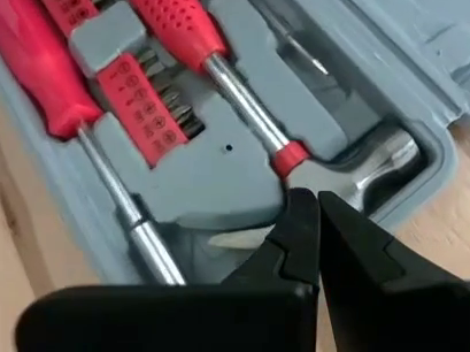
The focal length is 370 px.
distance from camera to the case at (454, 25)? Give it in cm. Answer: 14.7 cm
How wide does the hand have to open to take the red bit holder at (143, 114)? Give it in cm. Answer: 1.7 cm
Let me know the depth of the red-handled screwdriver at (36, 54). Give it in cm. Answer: 14.4 cm
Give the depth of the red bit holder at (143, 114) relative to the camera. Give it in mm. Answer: 140 mm
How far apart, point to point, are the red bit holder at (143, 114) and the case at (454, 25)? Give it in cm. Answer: 12.6 cm
